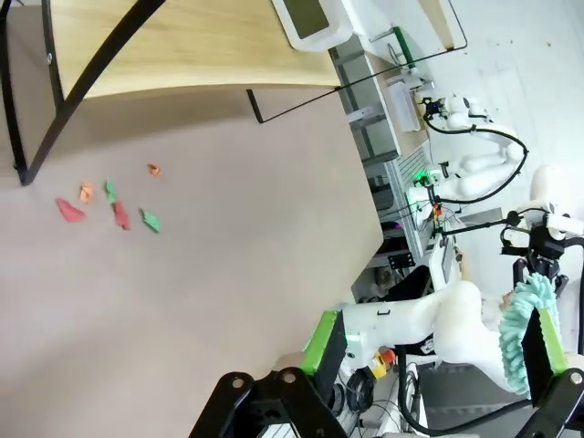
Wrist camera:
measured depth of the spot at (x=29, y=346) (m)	0.23
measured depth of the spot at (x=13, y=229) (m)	0.24
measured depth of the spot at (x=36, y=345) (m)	0.24
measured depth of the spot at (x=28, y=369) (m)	0.22
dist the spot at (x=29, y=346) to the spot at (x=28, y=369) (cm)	2
